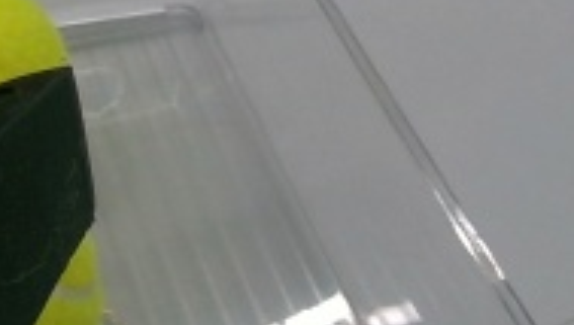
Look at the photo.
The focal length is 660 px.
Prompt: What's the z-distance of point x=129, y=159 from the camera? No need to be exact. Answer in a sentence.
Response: Point x=129, y=159 sits about 23 centimetres away.

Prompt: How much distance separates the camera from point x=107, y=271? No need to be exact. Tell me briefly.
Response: About 21 centimetres from the camera.

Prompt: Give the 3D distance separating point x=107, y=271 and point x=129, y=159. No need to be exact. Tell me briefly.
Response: approx 4 centimetres

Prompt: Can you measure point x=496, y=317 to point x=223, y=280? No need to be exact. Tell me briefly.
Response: Straight line: 9 centimetres.

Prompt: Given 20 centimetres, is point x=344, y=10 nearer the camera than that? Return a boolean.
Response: false

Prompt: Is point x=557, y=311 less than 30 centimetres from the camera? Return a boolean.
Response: true

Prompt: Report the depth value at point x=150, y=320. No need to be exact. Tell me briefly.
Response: Somewhere near 20 centimetres.

